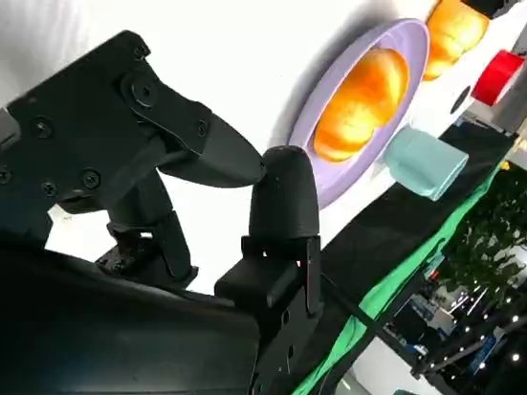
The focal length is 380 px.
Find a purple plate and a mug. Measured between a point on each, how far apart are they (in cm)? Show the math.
Purple plate: at (406, 35), depth ≈ 32.0 cm
Mug: at (423, 163), depth ≈ 51.2 cm
Offset across the image ≈ 12.0 cm
Depth offset = 51.2 − 32.0 = 19.2 cm
Total distance = √(offset across the image² + depth offset²) = √(12.0² + 19.2²) = 22.6 cm
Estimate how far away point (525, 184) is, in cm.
360.8
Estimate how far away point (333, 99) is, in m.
0.291
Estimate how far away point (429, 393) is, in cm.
166.0
